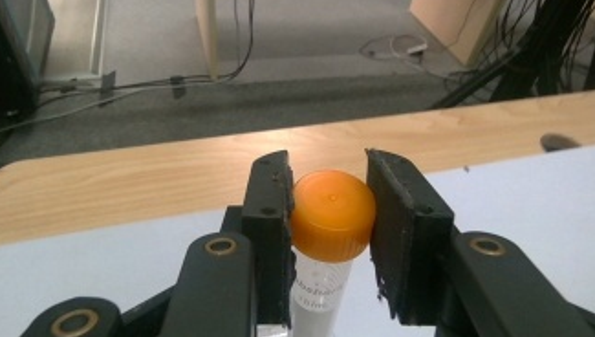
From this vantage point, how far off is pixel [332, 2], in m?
I'd estimate 2.199 m.

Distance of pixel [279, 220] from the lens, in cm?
Close to 7.7 cm.

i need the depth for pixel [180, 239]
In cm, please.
Looks like 27.5 cm.

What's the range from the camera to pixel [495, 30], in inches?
That's 67.9 in.

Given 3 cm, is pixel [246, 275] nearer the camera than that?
No.

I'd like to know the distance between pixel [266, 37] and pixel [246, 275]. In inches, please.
It comes to 75.0 in.

